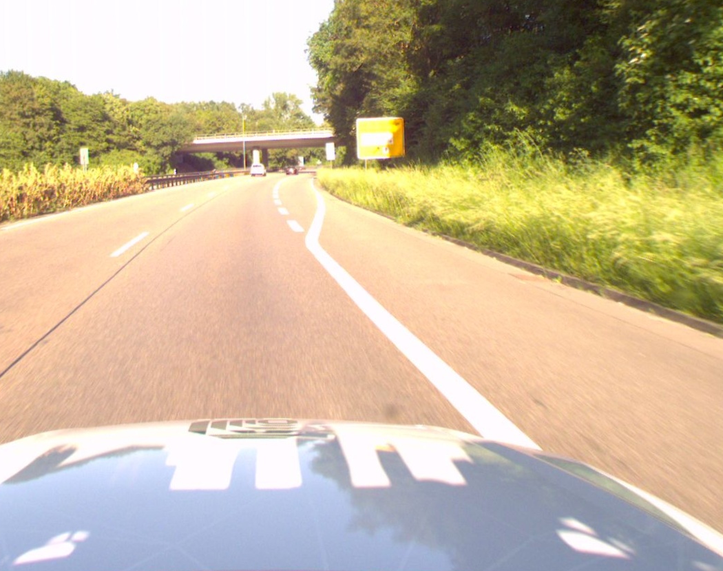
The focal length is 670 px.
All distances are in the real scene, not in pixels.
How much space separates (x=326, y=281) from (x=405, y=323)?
217 centimetres

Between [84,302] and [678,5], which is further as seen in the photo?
[678,5]

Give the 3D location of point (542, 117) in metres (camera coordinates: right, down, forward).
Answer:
(5.05, -4.86, 20.06)

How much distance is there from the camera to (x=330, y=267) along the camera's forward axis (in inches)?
384

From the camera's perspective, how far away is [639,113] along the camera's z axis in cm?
1573

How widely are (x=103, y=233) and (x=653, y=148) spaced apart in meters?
11.1

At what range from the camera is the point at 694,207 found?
753 centimetres

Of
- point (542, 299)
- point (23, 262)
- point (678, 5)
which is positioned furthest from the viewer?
point (678, 5)

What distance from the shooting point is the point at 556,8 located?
2253 centimetres

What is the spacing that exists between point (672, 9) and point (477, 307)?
10382 millimetres

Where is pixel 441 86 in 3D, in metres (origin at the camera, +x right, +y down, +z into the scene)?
(3.73, -9.63, 32.77)

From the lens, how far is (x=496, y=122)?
76.0ft

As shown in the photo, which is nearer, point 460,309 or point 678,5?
point 460,309

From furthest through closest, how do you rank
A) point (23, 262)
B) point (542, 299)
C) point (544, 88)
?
point (544, 88), point (23, 262), point (542, 299)

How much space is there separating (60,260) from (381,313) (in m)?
5.33

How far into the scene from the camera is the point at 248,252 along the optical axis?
36.3ft

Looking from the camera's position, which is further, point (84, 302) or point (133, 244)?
point (133, 244)

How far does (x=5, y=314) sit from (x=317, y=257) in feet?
17.3

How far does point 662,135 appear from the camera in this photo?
48.8 ft

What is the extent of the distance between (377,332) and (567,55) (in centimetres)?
1742

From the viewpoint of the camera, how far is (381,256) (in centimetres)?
1089

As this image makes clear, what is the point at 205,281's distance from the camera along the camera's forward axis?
8223 millimetres

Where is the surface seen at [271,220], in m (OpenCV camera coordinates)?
(-2.41, -1.65, 17.13)
